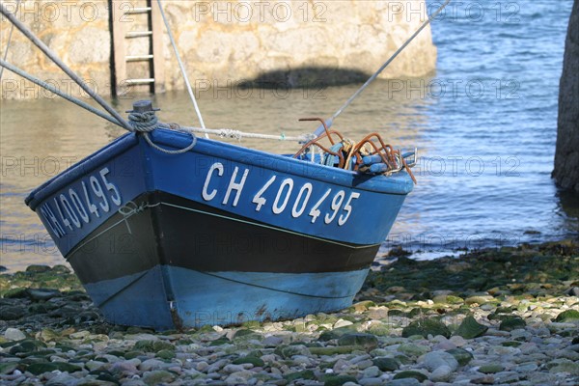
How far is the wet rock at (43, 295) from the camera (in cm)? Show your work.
Edge pixels: (27, 294), (60, 294)
Real size ≈ 26.4 cm
Size in pixels = 60 - 27 = 33 px
Focal length ≈ 2010 px
Depth = focal length * real size / size in pixels = 2010 * 26.4 / 33 = 1608.0 cm
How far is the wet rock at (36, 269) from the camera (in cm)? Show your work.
Edge pixels: (25, 269), (51, 269)
Real size ≈ 24.1 cm
Size in pixels = 51 - 25 = 26 px
Depth = focal length * real size / size in pixels = 2010 * 24.1 / 26 = 1863.1 cm
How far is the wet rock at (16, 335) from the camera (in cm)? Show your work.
Edge pixels: (3, 335), (26, 336)
Real size ≈ 13.5 cm
Size in pixels = sqrt((26 - 3)^2 + (336 - 335)^2) = 23 px
Depth = focal length * real size / size in pixels = 2010 * 13.5 / 23 = 1179.8 cm
